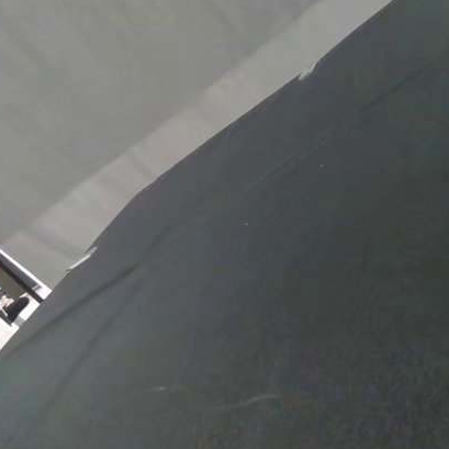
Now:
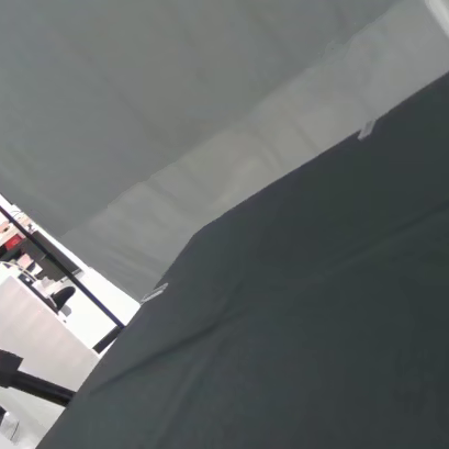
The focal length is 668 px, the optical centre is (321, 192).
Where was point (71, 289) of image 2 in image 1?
[26, 300]
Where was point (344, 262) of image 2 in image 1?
[272, 179]
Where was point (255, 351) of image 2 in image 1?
[171, 279]
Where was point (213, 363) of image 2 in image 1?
[127, 301]
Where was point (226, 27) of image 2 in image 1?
[171, 8]
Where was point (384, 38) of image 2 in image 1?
[335, 14]
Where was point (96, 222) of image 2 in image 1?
[42, 222]
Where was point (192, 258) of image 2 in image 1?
[124, 220]
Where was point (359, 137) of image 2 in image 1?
[300, 78]
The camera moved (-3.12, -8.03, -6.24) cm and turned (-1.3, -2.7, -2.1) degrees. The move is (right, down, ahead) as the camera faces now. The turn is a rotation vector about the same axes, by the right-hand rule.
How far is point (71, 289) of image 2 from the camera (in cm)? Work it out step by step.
Match in image 1: (26, 300)
Lens distortion: small
Without the rotation = (26, 300) rotated by (1.3, 2.7, 2.1) degrees = (60, 273)
Shift in y = 273 - 289 = -16 px
Pixels from centre = 273 - 192 = 81 px
Depth = (focal length * move down - pixels from centre * move ahead) / shift = (668 * (-8.03) - 81 * (-6.24)) / (-16) = (-5364.04 - (-505.44)) / (-16) = -4858.6 / (-16) = 303.7 cm
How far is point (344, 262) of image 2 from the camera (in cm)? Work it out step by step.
Match in image 1: (272, 179)
Lens distortion: small
Without the rotation = (272, 179) rotated by (1.3, 2.7, 2.1) degrees = (304, 163)
Shift in y = 163 - 262 = -99 px
Pixels from centre = 163 - 192 = -29 px
Depth = (focal length * move down - pixels from centre * move ahead) / shift = (668 * (-8.03) - (-29) * (-6.24)) / (-99) = (-5364.04 - 180.96) / (-99) = -5545 / (-99) = 56.0 cm
